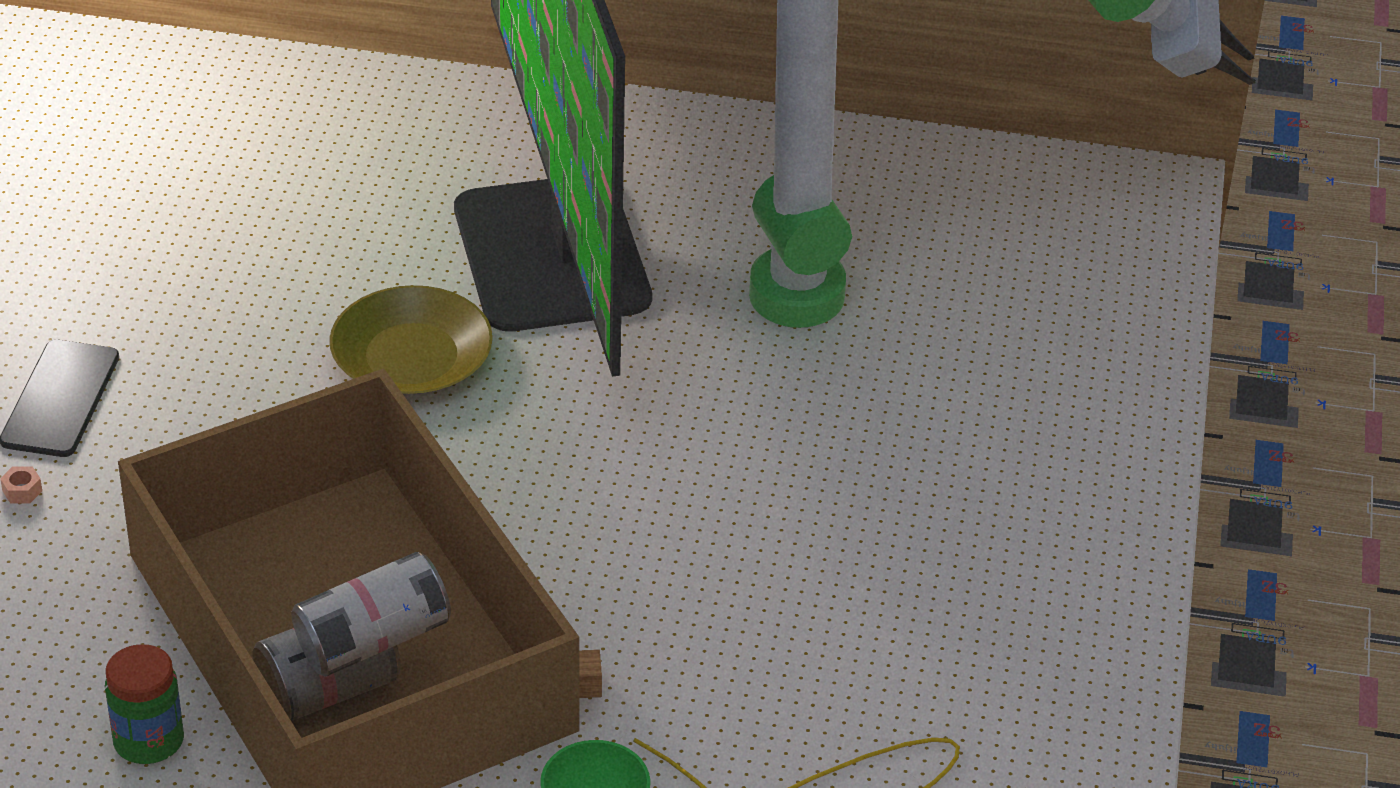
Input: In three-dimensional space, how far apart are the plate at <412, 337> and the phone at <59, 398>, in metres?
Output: 0.35 m
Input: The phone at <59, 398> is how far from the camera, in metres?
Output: 3.00 m
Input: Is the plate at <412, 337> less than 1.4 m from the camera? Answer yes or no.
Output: no
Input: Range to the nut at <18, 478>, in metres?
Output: 2.91 m
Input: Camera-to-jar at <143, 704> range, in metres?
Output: 2.62 m
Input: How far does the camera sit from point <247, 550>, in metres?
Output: 2.86 m
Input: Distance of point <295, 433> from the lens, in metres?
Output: 2.86 m
